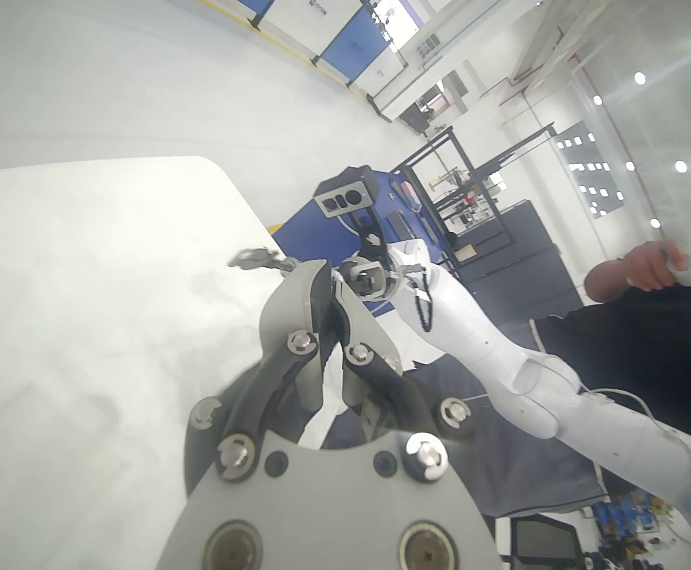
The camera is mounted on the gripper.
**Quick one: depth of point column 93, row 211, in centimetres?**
Roughly 35.1 cm

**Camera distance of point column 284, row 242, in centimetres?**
Roughly 84.6 cm

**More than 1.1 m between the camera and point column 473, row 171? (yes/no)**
Yes

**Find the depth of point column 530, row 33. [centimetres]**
Roughly 484.3 cm

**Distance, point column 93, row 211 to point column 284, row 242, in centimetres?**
Roughly 52.8 cm

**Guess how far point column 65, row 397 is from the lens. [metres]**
Roughly 0.253 m

